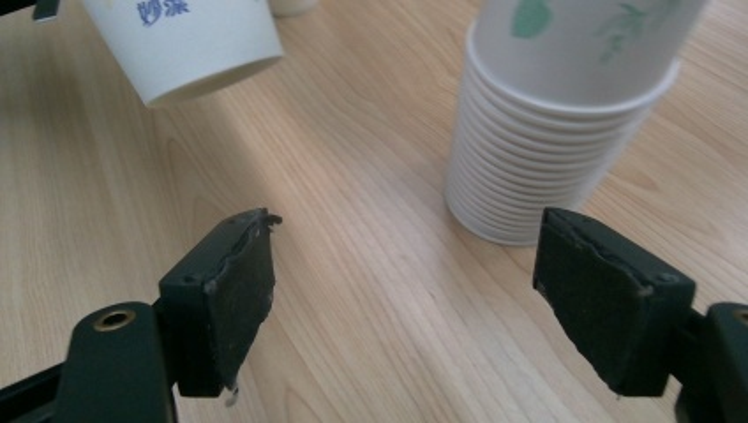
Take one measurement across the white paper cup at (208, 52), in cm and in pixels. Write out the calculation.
Actual size ≈ 5.3 cm
Edge pixels: (113, 52), (281, 52)
Size in pixels = 281 − 113 = 168 px
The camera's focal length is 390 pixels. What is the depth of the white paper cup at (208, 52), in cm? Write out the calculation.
Depth = focal length × actual size / size in pixels = 390 × 5.3 / 168 = 12.3 cm
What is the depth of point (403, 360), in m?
0.176
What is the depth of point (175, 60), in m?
0.117
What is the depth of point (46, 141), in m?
0.268
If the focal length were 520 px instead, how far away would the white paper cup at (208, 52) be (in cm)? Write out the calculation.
Depth = focal length × actual size / size in pixels = 520 × 5.3 / 168 = 16.4 cm
